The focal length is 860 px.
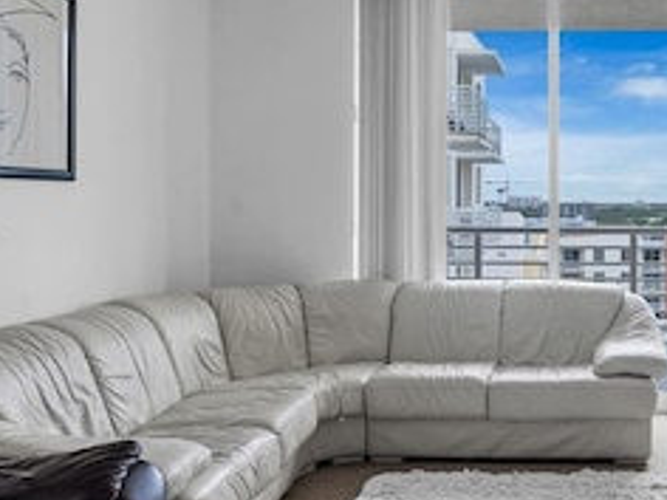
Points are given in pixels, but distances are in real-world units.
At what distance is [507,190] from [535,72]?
0.74m

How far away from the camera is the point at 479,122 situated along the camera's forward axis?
521 centimetres

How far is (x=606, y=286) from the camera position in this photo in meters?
4.63

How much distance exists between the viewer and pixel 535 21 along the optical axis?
5083 mm

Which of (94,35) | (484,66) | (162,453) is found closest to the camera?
(162,453)

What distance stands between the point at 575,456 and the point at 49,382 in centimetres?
227

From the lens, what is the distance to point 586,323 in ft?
14.8

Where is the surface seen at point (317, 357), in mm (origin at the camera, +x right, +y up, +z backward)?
(-50, -576, -4805)

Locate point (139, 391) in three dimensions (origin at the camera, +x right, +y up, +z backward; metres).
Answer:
(-0.72, -0.56, -3.71)

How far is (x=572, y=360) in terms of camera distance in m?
4.51

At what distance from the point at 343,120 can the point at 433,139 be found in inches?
21.5

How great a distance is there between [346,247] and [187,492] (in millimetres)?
2686

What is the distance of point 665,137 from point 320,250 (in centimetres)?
219

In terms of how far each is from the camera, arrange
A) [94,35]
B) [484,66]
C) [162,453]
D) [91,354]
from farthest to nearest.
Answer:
1. [484,66]
2. [94,35]
3. [91,354]
4. [162,453]

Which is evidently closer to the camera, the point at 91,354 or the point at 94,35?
the point at 91,354

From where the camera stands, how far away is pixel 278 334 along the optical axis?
4.72m

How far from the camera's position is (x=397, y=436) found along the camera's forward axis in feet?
13.8

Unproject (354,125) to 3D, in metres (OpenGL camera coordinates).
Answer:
(0.15, 0.75, -5.25)

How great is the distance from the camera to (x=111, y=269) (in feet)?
14.7

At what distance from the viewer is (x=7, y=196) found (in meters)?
3.70

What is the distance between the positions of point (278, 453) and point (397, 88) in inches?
98.6

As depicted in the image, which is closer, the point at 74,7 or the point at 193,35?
the point at 74,7

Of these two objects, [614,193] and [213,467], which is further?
[614,193]
